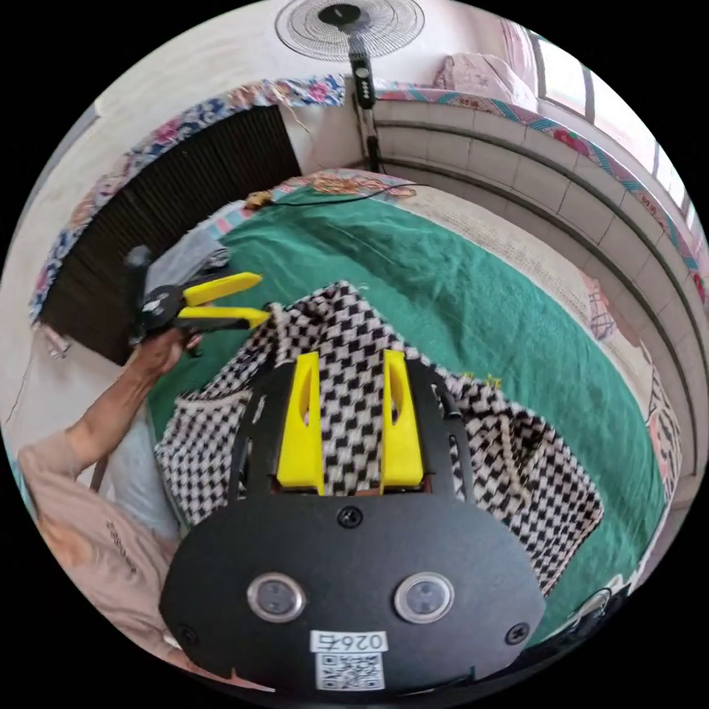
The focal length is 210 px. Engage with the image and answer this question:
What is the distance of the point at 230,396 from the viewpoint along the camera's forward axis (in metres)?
0.28

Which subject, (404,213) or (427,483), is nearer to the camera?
(427,483)

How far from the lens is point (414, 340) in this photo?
280 millimetres

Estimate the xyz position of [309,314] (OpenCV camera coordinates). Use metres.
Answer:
(-0.067, -0.070, 0.290)

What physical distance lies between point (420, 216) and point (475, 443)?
48.9 cm

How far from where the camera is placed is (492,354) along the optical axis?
10.07 inches

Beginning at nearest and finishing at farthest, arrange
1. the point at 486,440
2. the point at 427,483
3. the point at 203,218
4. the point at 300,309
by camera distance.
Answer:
1. the point at 427,483
2. the point at 486,440
3. the point at 300,309
4. the point at 203,218

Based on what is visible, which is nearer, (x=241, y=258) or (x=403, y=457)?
(x=403, y=457)

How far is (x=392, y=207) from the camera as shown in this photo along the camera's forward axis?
452 mm

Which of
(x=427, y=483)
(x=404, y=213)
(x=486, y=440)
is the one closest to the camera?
(x=427, y=483)

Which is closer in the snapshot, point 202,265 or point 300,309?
point 300,309

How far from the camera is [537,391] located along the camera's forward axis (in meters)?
0.22

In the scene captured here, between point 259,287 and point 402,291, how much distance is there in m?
0.27

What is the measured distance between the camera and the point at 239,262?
1.436 ft

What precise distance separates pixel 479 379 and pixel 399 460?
23.2cm

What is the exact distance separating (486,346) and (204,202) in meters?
1.15

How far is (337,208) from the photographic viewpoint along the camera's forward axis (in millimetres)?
483

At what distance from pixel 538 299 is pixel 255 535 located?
1.453 ft

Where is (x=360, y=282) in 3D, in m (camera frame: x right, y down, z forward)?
(0.007, -0.137, 0.340)

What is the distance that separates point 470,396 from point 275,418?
21.0 centimetres

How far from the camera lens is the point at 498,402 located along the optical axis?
199mm

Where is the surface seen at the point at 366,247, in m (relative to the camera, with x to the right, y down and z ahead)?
(0.020, -0.230, 0.377)

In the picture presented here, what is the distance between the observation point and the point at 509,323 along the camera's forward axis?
0.863 feet
